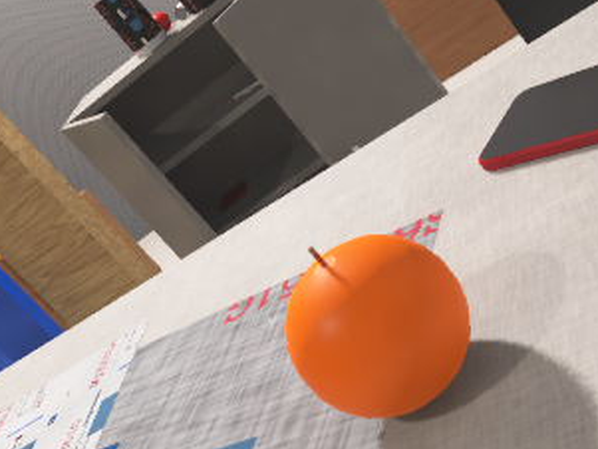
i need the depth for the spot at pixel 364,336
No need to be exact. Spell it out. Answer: three hundred fifty millimetres
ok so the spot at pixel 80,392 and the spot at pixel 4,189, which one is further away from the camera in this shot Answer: the spot at pixel 4,189
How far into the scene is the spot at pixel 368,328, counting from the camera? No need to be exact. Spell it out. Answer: three hundred forty-nine millimetres
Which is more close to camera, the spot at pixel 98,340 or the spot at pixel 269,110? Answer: the spot at pixel 98,340
